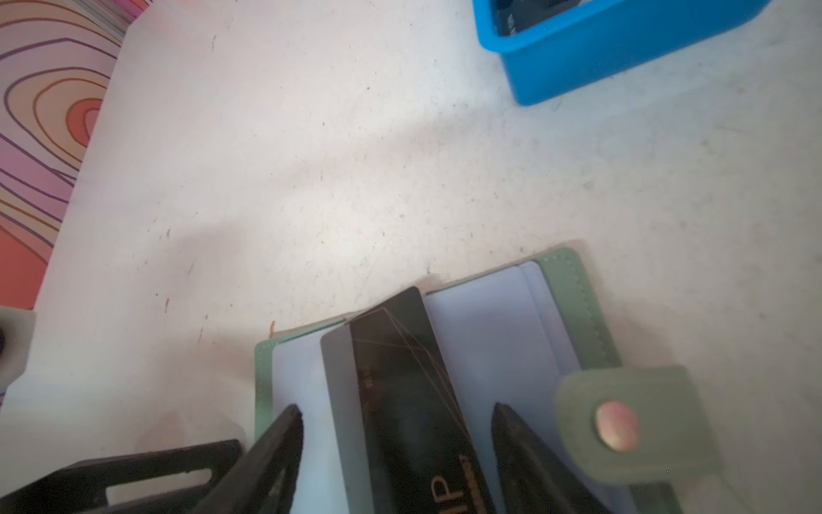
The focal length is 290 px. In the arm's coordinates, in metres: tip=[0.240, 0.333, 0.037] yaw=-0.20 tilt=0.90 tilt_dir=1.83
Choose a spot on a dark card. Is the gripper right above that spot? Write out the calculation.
Dark card: pixel (400, 378)
Where the gripper would land: (407, 413)
Error right in the image ≈ -0.003 m
Error up in the image ≈ 0.012 m
Image right, in the arm's axes = (cos(yaw), sin(yaw)) = (cos(-0.20), sin(-0.20)) = (0.980, -0.199)
Image up, in the arm's axes = (-sin(yaw), cos(yaw)) = (0.199, 0.980)
Move = error right × image right + error up × image up = -0.003 × (0.980, -0.199) + 0.012 × (0.199, 0.980) = (-0.001, 0.012) m
Target = tip + move = (0.240, 0.333) + (-0.001, 0.012) = (0.239, 0.345) m
Length of the move = √((-0.001)² + 0.012²) = 0.012 m
Lined up (within 0.02 m)? 0.012 < 0.02, so yes
